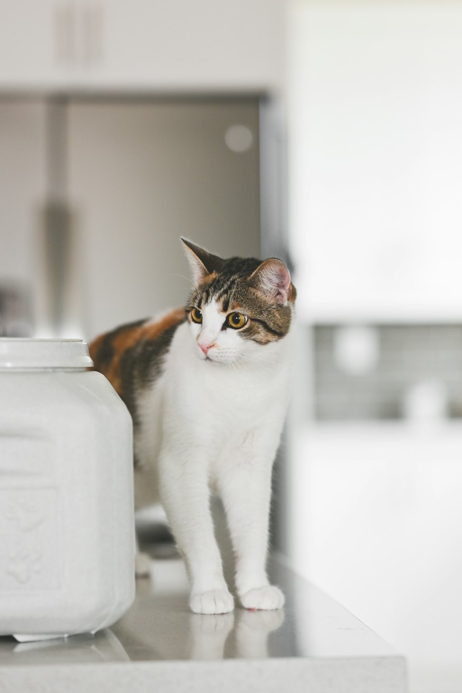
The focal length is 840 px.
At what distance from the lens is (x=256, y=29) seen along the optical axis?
273 cm

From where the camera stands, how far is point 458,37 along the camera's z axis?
319 centimetres

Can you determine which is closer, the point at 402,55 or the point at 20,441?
the point at 20,441

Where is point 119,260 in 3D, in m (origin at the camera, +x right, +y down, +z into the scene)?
(-0.35, -0.28, 2.67)

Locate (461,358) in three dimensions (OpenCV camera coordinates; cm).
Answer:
(104, 5, 381)

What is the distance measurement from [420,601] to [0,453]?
262 cm

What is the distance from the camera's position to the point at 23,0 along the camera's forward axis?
2.67m

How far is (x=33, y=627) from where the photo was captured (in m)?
0.63

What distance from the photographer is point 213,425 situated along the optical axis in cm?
78

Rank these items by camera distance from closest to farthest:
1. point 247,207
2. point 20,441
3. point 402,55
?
1. point 20,441
2. point 247,207
3. point 402,55

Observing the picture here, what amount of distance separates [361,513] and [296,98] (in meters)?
1.55

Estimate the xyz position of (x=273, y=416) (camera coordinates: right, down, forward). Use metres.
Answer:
(0.04, 0.07, 0.81)

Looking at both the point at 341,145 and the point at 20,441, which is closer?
the point at 20,441

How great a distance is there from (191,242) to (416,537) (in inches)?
93.0

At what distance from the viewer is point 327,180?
126 inches

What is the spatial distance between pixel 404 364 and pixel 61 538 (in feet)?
10.9

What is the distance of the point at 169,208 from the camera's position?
8.77 feet

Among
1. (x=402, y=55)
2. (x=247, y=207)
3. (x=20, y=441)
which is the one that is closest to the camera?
(x=20, y=441)

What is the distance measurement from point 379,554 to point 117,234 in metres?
1.43

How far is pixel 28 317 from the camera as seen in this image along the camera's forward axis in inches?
107

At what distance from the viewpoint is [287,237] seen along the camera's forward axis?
277cm

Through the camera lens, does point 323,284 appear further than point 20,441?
Yes

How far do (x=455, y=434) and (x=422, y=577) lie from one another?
0.52 meters
